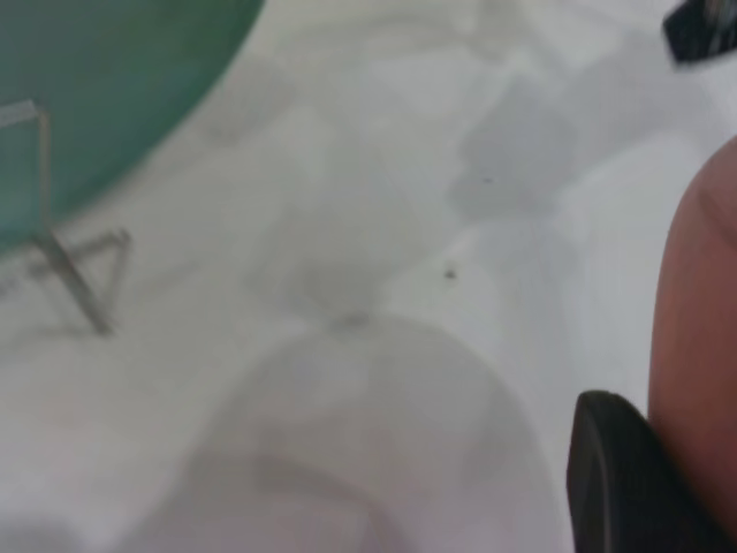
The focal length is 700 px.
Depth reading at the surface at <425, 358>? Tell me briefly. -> Around 13.2 in.
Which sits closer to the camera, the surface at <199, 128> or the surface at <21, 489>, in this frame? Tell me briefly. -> That's the surface at <21, 489>.
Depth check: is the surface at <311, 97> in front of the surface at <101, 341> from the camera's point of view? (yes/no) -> No
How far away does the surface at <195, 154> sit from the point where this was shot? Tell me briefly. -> It's about 12.0 in away.
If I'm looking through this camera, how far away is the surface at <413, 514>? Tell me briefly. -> Its depth is about 12.1 in.
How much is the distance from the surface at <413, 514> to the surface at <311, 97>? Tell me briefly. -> About 7.9 in.
